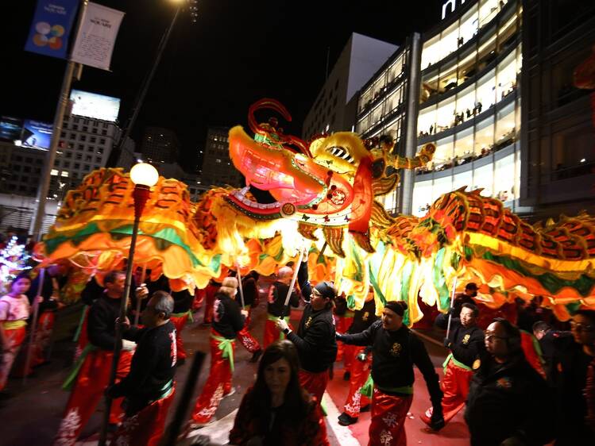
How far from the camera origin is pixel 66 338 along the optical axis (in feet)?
23.6

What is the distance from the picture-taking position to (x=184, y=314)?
247 inches

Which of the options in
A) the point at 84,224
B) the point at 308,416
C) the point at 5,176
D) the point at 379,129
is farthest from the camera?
the point at 5,176

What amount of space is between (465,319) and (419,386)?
222 centimetres

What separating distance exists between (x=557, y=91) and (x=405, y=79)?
12.1 m

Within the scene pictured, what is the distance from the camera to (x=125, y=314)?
3.10 metres

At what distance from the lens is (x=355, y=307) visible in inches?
206

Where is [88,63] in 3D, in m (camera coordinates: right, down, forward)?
(-4.94, -3.77, 7.96)

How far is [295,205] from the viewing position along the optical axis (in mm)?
4586

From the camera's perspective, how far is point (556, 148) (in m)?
12.7

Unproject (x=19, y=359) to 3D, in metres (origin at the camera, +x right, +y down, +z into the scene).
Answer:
(-4.47, 2.20, 5.41)

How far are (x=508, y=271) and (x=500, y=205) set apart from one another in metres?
1.05

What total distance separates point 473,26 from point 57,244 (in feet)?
82.2

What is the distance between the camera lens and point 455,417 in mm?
4909

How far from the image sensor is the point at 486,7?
768 inches

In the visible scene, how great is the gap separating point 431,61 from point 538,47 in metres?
10.7

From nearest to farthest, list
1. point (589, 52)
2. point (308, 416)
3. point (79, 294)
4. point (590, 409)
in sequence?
point (308, 416), point (590, 409), point (79, 294), point (589, 52)

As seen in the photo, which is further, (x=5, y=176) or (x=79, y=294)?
(x=5, y=176)

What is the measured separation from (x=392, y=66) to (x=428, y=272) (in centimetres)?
2513

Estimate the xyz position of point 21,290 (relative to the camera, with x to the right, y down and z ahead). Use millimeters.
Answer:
(-3572, 867, 4351)

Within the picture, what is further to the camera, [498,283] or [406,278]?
[498,283]

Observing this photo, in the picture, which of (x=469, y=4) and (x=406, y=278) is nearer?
(x=406, y=278)

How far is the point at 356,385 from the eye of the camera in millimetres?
4693
